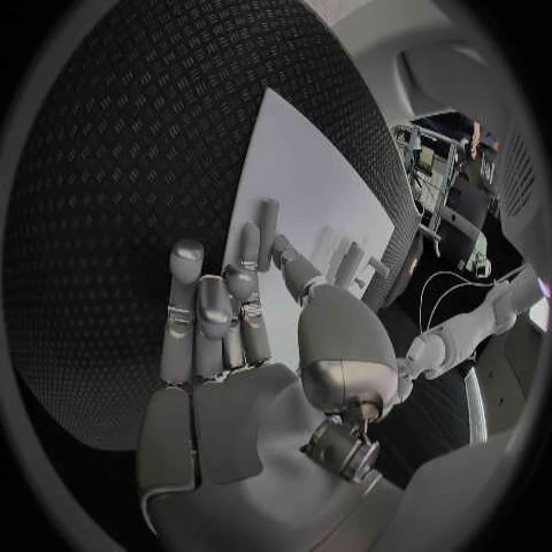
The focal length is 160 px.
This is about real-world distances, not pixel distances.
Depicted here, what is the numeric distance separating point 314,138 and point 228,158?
0.080m

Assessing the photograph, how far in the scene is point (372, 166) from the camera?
0.569 feet

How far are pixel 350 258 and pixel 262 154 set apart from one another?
0.482ft

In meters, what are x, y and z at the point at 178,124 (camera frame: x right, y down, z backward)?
(-0.059, -0.077, -0.069)

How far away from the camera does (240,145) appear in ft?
0.316

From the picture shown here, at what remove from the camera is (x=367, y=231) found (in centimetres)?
23.1

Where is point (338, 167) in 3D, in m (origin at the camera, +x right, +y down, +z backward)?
(0.073, -0.094, -0.143)

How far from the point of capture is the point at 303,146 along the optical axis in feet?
0.379

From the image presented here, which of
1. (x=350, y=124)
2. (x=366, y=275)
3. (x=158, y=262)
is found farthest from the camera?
(x=366, y=275)

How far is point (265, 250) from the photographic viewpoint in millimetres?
130

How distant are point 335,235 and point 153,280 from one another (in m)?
0.194

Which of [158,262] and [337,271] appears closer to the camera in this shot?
[158,262]

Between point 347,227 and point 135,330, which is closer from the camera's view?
point 135,330

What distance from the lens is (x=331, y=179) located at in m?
0.146

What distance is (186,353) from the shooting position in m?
0.079

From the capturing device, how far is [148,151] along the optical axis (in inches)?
2.63

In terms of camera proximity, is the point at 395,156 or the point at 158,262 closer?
the point at 158,262

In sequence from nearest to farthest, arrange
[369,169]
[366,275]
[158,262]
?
[158,262], [369,169], [366,275]

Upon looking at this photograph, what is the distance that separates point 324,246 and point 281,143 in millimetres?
106

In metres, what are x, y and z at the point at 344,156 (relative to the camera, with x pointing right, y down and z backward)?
(0.083, -0.108, -0.145)

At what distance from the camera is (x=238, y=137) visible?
3.64 inches

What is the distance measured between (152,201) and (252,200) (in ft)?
0.247

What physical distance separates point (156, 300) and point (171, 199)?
7.2 cm
